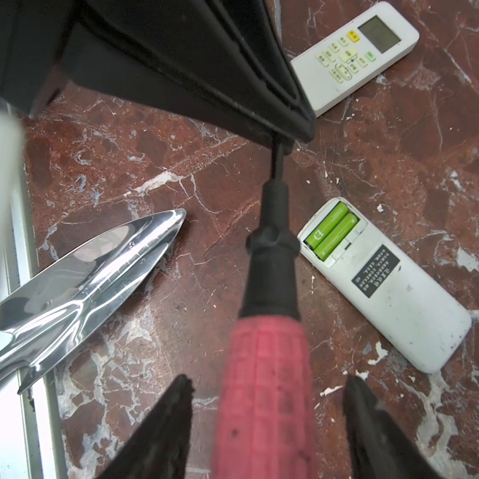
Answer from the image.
> If the remote @ (368, 44) is struck on the side facing toward the screwdriver @ (264, 431), which way does it get knocked from the camera's view, left or right?
Right
> Suppose this photo were printed on window glass so it reads correctly from indoors. Seen from indoors, is the screwdriver @ (264, 431) to the right or left of the remote @ (368, 44)?
Left
> If an ultrasonic sensor beside the lens pinged both, which echo would return last: the screwdriver @ (264, 431) or the remote @ (368, 44)?
The remote
> If they were exactly equal in size, which would fill more of the frame: the screwdriver @ (264, 431) or the remote @ (368, 44)?
The screwdriver
